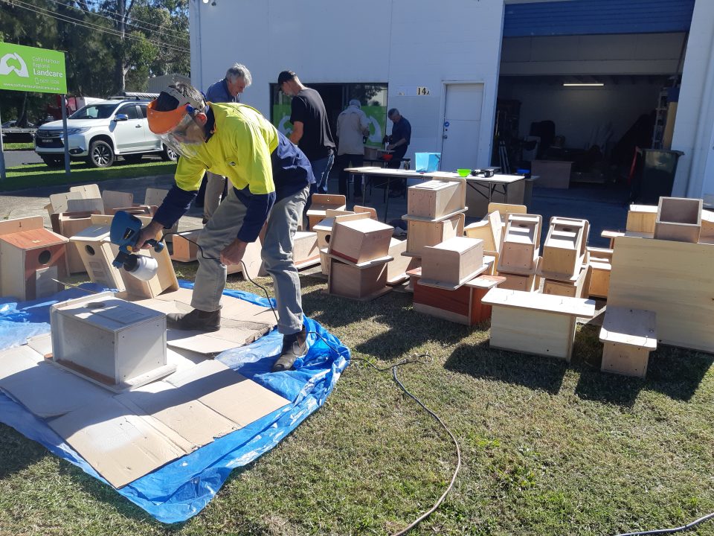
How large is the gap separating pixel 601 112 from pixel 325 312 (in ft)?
56.5

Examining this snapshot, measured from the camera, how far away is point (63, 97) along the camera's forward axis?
1181 centimetres

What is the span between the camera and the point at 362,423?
294 cm

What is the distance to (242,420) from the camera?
2900 mm

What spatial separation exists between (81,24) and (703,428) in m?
40.2

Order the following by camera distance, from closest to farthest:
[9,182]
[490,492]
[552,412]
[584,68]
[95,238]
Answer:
[490,492] → [552,412] → [95,238] → [9,182] → [584,68]

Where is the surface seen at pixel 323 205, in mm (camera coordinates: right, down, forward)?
(-419, -778, 7000)

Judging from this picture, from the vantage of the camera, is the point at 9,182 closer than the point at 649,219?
No

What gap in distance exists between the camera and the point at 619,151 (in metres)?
16.5

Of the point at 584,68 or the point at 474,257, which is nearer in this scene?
the point at 474,257

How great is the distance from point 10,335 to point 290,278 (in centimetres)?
206

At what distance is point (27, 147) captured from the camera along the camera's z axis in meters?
22.4

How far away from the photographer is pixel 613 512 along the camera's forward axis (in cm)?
236

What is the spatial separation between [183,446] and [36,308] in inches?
96.9

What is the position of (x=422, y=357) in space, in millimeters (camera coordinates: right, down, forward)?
(430, 593, 3740)

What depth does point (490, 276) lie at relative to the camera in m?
4.63

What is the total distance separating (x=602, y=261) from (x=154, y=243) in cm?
387

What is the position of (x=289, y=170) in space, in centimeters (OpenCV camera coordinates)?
(-39, -57, 331)

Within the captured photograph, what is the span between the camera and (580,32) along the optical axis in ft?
37.8

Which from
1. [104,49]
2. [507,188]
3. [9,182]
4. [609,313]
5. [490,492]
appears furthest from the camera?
[104,49]

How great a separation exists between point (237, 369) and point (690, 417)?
8.45 ft

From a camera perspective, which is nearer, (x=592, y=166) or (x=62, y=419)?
(x=62, y=419)

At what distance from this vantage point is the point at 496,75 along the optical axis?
1159 centimetres
